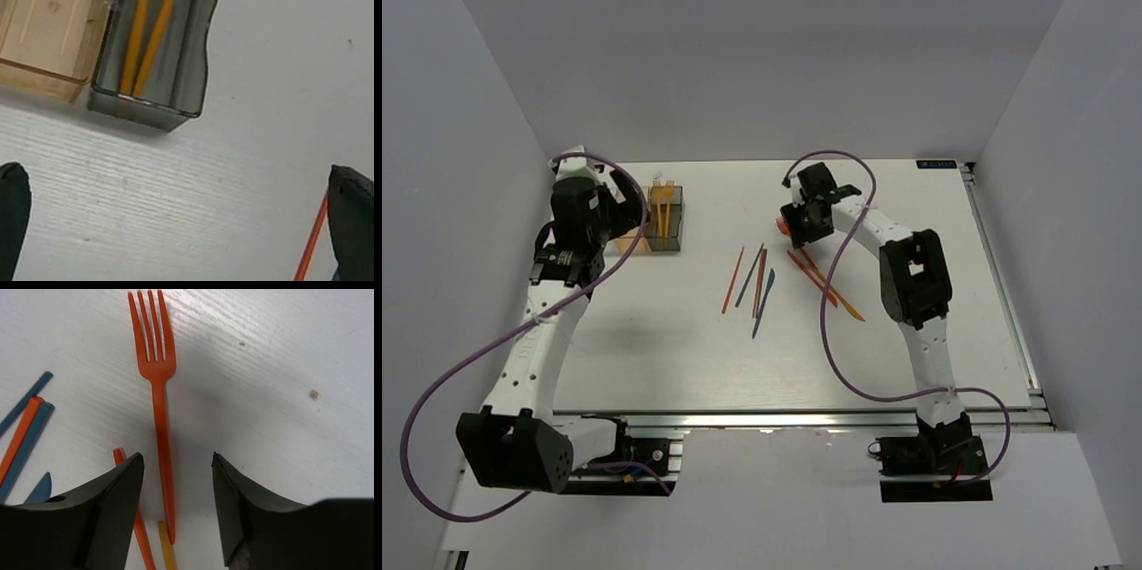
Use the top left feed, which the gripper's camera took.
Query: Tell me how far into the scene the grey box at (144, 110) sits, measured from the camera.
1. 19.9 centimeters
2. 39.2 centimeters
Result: 2
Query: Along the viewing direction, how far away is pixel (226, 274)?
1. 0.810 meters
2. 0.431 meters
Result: 2
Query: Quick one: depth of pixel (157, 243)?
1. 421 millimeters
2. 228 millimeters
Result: 1
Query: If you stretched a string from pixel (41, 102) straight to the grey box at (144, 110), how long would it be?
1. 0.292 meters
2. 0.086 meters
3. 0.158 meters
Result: 2
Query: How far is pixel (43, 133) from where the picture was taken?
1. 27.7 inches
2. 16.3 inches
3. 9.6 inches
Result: 2
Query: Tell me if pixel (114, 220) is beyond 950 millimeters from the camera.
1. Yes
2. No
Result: 2
